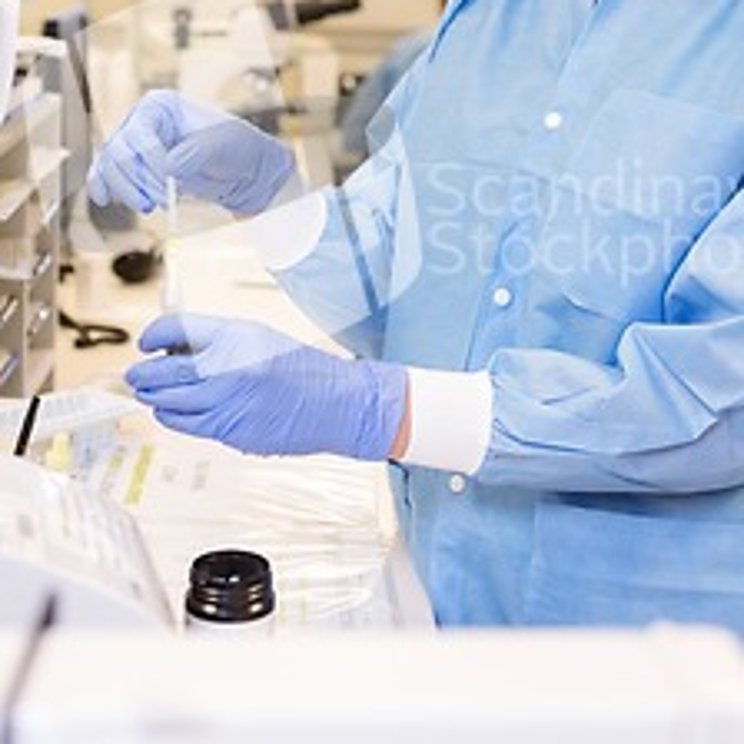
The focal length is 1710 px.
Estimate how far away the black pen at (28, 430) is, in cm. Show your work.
Edge pixels: (36, 394), (18, 458)
Real span across the line of sight ≈ 5.7 cm
Apparent span = √((36 − 18)² + (458 − 394)²) = 66 px
Distance = focal length × real span ÷ apparent span = 1710 × 5.7 ÷ 66 = 147.7 cm
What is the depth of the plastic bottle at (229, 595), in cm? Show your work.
Edge pixels: (185, 596), (276, 596)
Real span across the line of sight ≈ 5.8 cm
Apparent span = 276 − 185 = 91 px
Distance = focal length × real span ÷ apparent span = 1710 × 5.8 ÷ 91 = 109.0 cm
